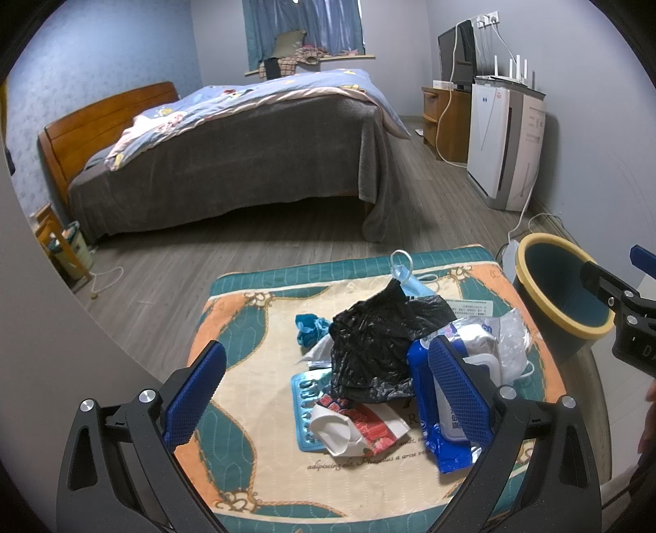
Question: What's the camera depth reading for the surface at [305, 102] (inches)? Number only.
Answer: 25.8

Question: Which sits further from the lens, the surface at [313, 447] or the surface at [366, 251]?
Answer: surface at [366, 251]

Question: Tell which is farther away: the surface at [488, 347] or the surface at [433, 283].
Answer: surface at [433, 283]

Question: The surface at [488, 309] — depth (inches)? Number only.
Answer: 10.6

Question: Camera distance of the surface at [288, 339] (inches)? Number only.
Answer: 13.3

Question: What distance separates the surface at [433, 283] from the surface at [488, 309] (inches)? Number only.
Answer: 4.5

